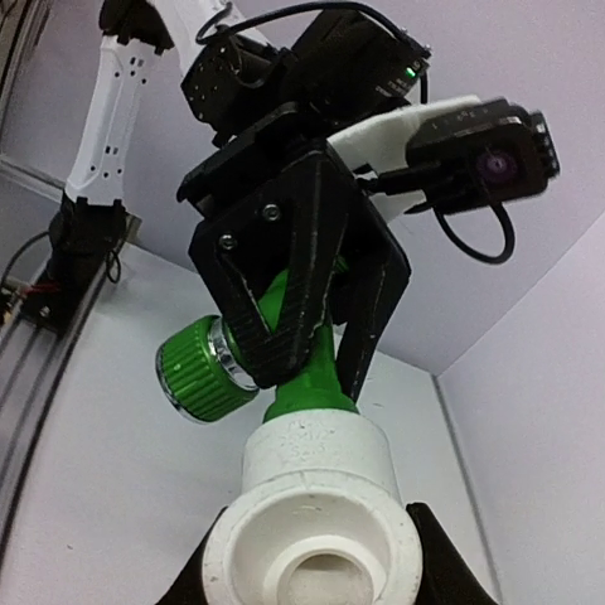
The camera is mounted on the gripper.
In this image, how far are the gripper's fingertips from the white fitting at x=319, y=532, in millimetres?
18 mm.
